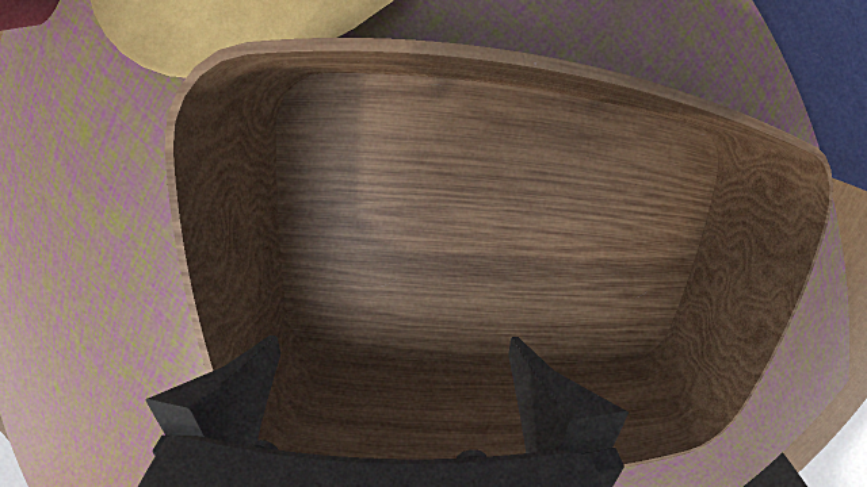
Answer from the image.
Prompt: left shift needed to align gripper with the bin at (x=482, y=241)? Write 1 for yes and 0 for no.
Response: 0

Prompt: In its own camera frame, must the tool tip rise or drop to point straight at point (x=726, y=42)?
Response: up

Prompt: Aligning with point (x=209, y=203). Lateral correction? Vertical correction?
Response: 0.061 m left, then 0.040 m up

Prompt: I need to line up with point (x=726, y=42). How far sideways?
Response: 0.181 m right

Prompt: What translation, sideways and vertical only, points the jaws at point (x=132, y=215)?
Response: 0.168 m left, then 0.018 m up

